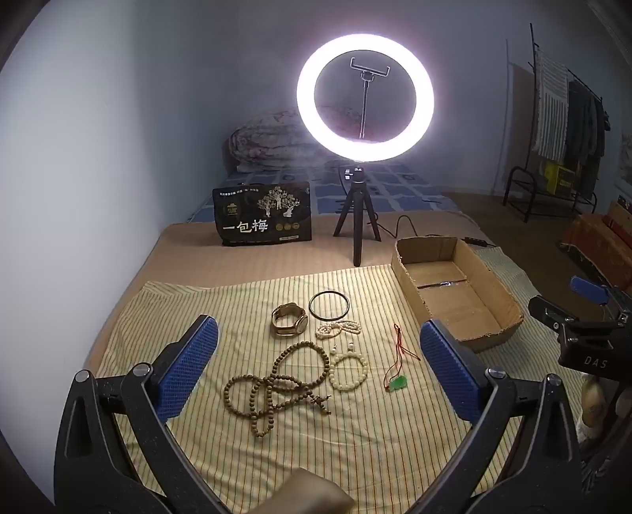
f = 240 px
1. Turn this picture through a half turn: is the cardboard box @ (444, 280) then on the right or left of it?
left
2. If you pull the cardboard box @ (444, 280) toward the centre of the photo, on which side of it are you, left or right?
left
